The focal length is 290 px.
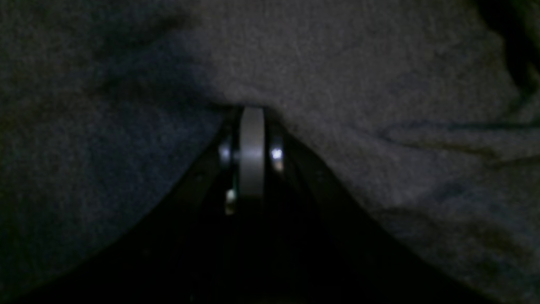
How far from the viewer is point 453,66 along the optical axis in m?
0.115

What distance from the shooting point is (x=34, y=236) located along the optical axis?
0.100 metres

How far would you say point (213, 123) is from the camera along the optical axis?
10.7 cm

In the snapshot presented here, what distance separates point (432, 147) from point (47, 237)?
148mm

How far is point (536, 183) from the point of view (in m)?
0.114

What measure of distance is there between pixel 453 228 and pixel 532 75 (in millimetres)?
69

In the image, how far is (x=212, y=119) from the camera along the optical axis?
4.24 inches

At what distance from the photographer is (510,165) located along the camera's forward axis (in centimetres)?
11.4

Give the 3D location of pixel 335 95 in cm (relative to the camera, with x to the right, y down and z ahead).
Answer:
(2.5, -2.2, 11.1)

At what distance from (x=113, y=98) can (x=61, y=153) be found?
28 mm

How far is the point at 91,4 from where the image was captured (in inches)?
4.18

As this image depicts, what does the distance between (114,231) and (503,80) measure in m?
0.160

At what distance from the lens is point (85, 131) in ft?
0.341

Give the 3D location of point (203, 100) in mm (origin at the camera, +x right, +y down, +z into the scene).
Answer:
(-25, -19, 107)
